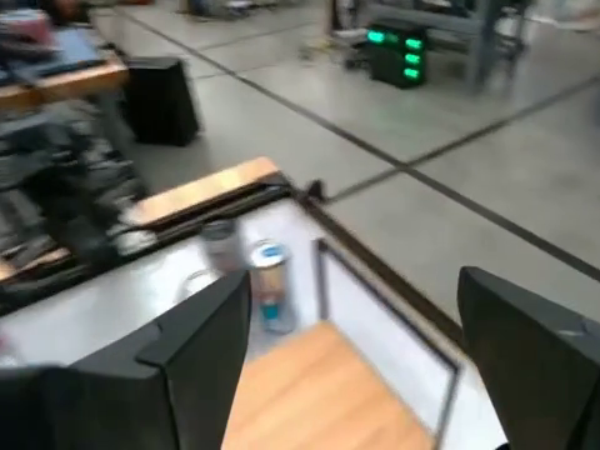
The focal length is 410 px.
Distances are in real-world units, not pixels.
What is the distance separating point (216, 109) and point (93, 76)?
8.046ft

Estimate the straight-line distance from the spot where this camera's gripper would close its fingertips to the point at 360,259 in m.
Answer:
0.57

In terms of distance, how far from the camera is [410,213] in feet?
6.79

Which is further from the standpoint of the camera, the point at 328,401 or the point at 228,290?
the point at 328,401

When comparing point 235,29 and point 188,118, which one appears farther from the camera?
point 235,29

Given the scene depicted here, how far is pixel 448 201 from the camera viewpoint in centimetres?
211.2

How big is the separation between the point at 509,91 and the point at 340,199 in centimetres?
193.3

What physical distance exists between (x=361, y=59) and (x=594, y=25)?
7.472 feet

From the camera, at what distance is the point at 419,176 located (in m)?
2.33

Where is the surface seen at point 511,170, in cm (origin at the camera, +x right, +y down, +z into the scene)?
(123.1, -31.6, 229.6)

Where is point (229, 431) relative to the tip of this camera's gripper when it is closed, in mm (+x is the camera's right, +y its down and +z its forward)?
(-88, 196, 314)

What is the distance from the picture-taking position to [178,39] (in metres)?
4.71

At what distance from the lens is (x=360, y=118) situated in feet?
9.89

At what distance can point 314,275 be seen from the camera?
65.8cm

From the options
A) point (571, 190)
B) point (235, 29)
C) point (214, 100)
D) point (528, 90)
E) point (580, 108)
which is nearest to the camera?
point (571, 190)

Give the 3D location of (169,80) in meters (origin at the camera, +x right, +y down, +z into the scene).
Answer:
(-0.851, -0.943, 2.679)

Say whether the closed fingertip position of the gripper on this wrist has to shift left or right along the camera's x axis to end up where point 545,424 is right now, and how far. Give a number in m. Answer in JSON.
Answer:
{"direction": "right", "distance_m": 0.030}

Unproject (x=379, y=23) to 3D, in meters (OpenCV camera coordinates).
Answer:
(0.670, -1.702, 3.379)

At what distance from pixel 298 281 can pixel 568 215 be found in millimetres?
1840

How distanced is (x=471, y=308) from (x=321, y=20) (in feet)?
18.06

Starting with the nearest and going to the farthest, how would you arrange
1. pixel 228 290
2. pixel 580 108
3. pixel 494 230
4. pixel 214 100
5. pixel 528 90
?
pixel 228 290
pixel 494 230
pixel 580 108
pixel 528 90
pixel 214 100

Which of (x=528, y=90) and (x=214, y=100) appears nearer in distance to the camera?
(x=528, y=90)

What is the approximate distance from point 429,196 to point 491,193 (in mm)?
340

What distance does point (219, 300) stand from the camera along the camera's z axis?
8.3 cm

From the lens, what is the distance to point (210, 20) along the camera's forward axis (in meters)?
5.24

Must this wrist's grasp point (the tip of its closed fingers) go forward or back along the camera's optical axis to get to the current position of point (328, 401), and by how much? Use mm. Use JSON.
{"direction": "forward", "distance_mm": 328}

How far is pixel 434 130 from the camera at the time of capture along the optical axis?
8.989ft
